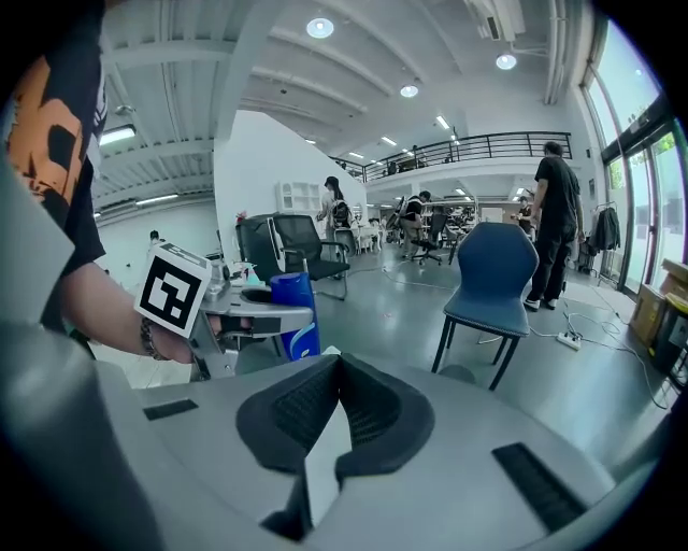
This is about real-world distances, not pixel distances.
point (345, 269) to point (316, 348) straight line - 137.9 centimetres.
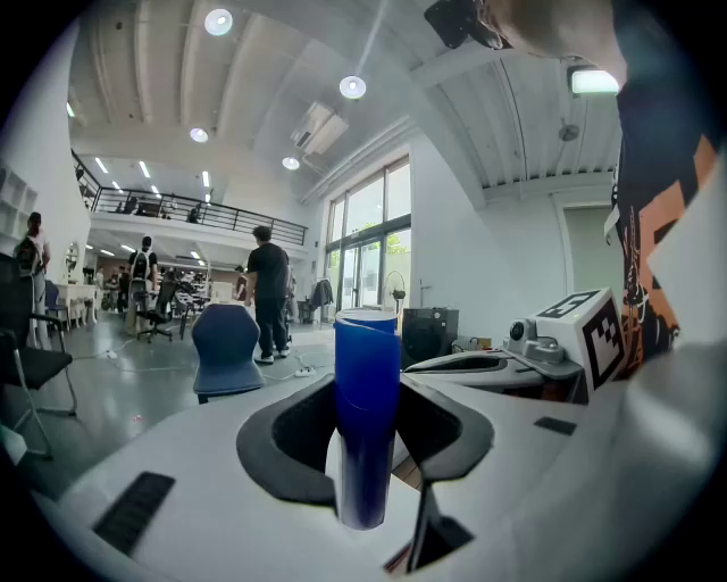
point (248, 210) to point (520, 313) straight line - 699.7 centimetres.
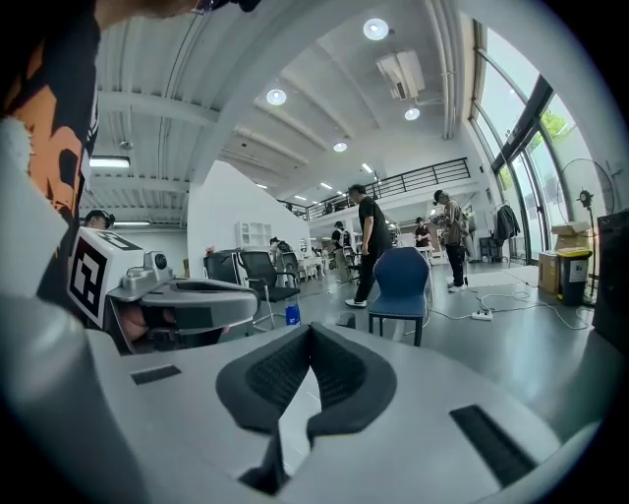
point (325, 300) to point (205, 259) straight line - 221.2 centimetres.
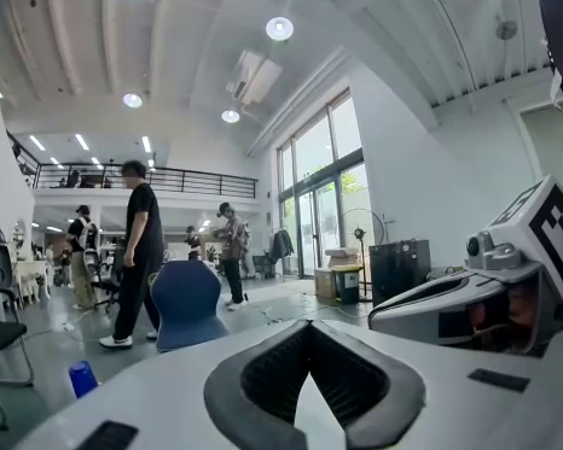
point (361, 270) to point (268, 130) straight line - 469.3 centimetres.
